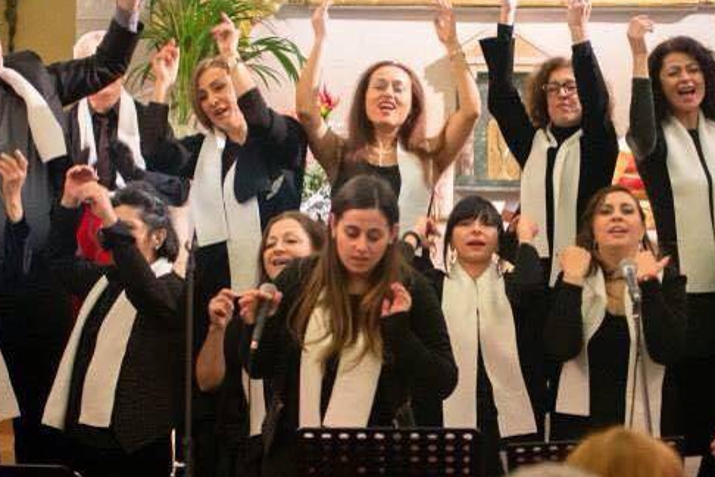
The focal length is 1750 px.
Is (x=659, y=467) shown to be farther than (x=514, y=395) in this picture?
No

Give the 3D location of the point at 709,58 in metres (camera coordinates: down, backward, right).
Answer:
(-0.74, -7.17, 1.45)

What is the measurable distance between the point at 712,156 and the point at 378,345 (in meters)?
1.88

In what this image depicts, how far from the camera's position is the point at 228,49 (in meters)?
7.50

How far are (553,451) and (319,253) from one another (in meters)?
1.55

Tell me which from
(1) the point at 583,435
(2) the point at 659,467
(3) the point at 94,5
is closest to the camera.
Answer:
(2) the point at 659,467

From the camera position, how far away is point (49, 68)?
7.47 m

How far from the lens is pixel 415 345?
593 cm

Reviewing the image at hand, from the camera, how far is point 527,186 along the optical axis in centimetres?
711

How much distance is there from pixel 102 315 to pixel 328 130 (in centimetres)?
131

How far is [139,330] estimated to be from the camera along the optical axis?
669 centimetres

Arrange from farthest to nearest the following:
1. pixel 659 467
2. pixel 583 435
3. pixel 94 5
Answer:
pixel 94 5 > pixel 583 435 > pixel 659 467

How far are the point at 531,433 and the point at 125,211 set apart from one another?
179 centimetres

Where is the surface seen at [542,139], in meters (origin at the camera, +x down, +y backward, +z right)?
(-0.41, -7.13, 0.76)

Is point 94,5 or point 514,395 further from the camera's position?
point 94,5

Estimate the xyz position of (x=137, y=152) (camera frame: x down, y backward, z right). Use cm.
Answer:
(-39, -792, -100)

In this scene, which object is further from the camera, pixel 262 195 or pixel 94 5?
pixel 94 5

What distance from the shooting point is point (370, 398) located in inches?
238

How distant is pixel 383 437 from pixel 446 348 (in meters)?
0.91

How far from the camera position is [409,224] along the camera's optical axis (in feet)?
23.2

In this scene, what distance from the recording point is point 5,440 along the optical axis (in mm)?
6902

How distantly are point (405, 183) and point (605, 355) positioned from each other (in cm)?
111

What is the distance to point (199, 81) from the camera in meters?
7.39
